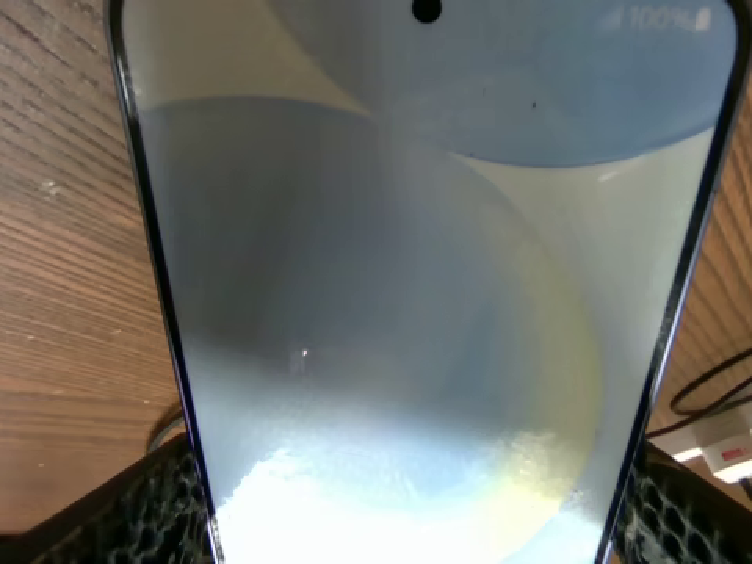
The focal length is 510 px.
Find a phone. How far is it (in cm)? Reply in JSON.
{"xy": [428, 163], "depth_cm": 6.6}
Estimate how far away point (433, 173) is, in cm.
6.7
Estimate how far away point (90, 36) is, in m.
0.091
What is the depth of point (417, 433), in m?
0.084
